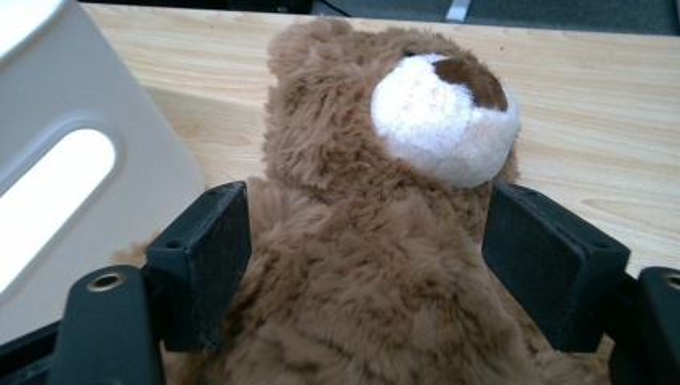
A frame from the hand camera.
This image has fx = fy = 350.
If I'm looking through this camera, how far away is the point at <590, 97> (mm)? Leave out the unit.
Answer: 259
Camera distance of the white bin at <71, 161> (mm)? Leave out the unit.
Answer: 153
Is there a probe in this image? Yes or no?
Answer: no
